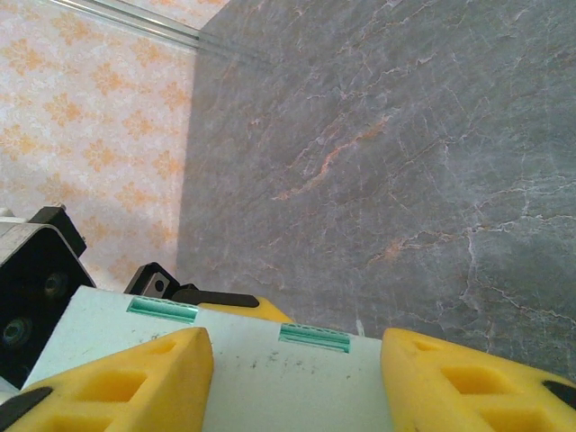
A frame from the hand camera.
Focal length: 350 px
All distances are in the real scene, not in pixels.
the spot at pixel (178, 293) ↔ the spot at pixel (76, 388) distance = 9.6 cm
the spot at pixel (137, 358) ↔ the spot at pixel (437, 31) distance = 27.0 cm
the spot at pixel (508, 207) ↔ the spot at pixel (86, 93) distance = 69.3 cm
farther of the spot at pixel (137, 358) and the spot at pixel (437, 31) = The spot at pixel (437, 31)
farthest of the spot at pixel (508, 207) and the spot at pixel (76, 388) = The spot at pixel (508, 207)
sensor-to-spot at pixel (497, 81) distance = 20.9 cm
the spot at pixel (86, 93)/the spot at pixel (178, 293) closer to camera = The spot at pixel (178, 293)
